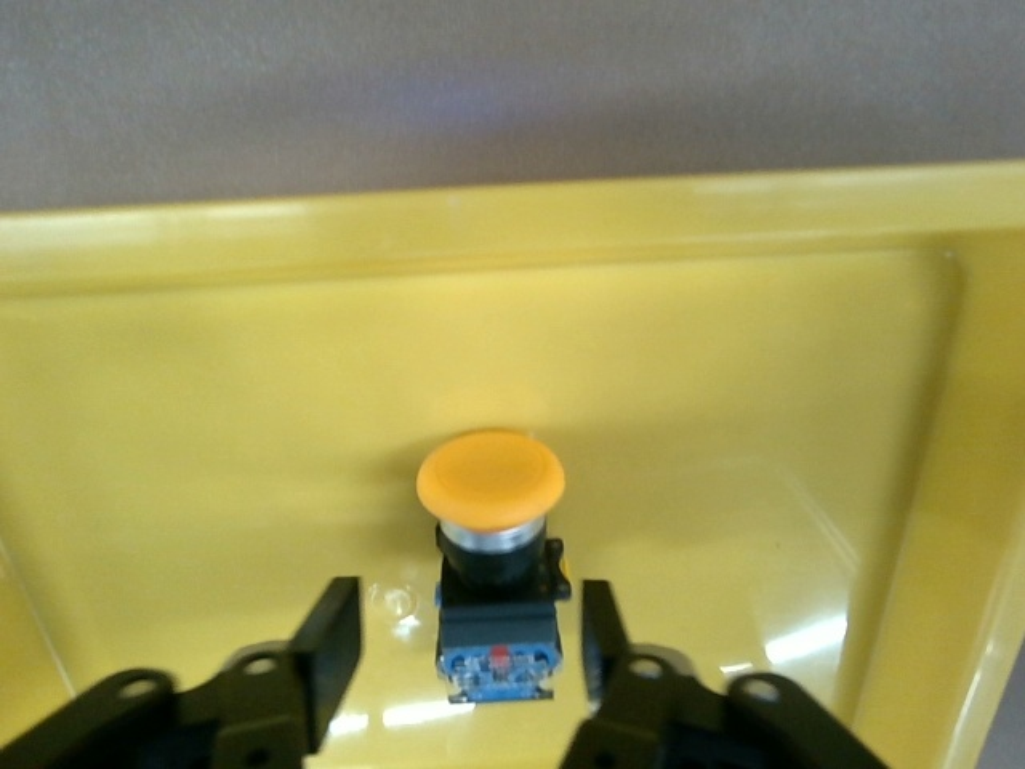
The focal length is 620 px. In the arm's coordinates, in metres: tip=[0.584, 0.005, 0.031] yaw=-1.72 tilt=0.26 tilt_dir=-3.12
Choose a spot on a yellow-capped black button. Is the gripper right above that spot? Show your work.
Yellow-capped black button: pixel (494, 553)
Where the gripper would land: (475, 601)
Offset right in the picture ≈ 0.005 m
Offset up in the picture ≈ 0.017 m
Picture right, in the arm's axes = (cos(yaw), sin(yaw)) = (cos(-1.72), sin(-1.72)) = (-0.149, -0.989)
Picture up, in the arm's axes = (-sin(yaw), cos(yaw)) = (0.989, -0.149)
Move = offset right * picture right + offset up * picture up = 0.005 * (-0.149, -0.989) + 0.017 * (0.989, -0.149) = (0.016, -0.007) m
New position = tip + move = (0.584, 0.005) + (0.016, -0.007) = (0.600, -0.002) m
Distance to move = sqrt(0.016^2 + (-0.007)^2) = 0.017 m
Lined up (within 0.02 m)? 0.017 < 0.02, so yes
